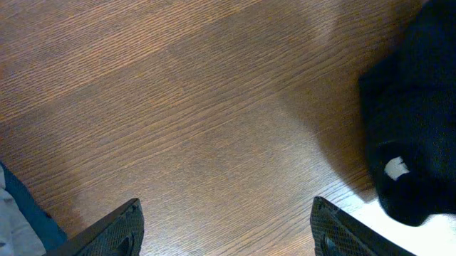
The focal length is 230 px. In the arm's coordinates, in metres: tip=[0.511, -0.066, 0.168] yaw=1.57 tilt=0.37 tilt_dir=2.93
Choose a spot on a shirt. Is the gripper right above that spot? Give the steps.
Shirt: at (417, 107)
Where the gripper would land: (215, 142)
Gap right in the image ≈ 0.214 m
Gap up in the image ≈ 0.045 m
Image right, in the arm's axes = (cos(yaw), sin(yaw)) = (cos(1.57), sin(1.57)) = (0.001, 1.000)
Image up, in the arm's axes = (-sin(yaw), cos(yaw)) = (-1.000, 0.001)
Move = gap right × image right + gap up × image up = 0.214 × (0.001, 1.000) + 0.045 × (-1.000, 0.001) = (-0.045, 0.214) m
Goal = tip + move = (0.511, -0.066) + (-0.045, 0.214) = (0.466, 0.148) m
Length of the move = √((-0.045)² + 0.214²) = 0.219 m
Lined up (within 0.02 m)? 0.219 ≥ 0.02, so no
